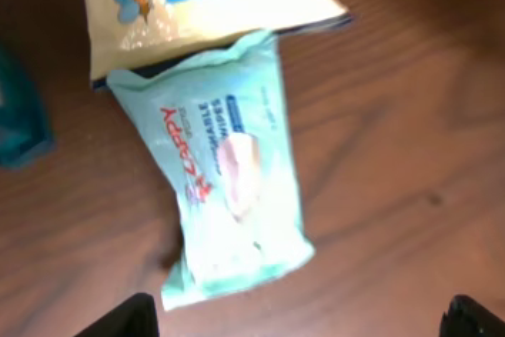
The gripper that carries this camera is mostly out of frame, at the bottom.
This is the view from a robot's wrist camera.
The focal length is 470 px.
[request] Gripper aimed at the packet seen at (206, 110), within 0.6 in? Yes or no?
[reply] No
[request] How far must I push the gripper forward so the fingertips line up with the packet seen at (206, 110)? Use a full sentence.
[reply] The forward distance from the fingertips along the gripper's axis to the packet seen at (206, 110) is 4.7 in.
